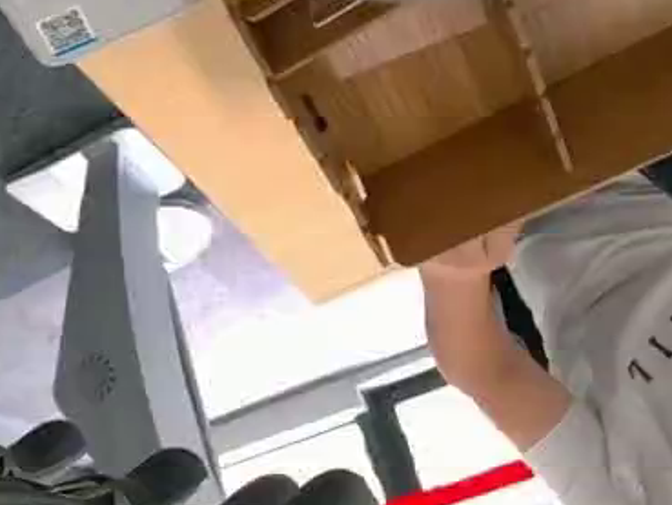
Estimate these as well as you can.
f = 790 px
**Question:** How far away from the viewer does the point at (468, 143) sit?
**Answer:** about 17.7 in

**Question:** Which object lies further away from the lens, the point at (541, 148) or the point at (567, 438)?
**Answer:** the point at (567, 438)

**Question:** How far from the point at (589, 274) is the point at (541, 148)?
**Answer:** about 27.7 in

